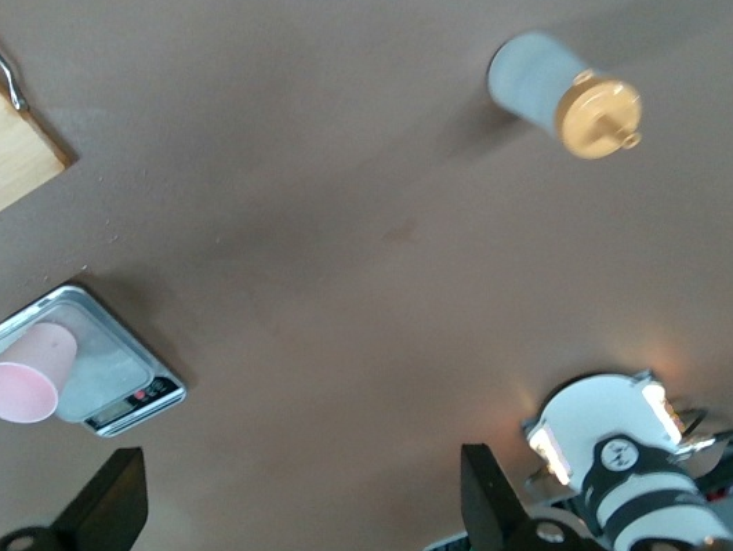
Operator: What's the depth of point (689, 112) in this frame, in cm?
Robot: 54.2 cm
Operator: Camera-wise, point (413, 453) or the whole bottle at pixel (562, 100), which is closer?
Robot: the whole bottle at pixel (562, 100)
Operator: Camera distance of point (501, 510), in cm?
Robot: 11.8 cm
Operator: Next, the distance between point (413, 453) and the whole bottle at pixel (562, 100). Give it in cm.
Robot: 57.3 cm
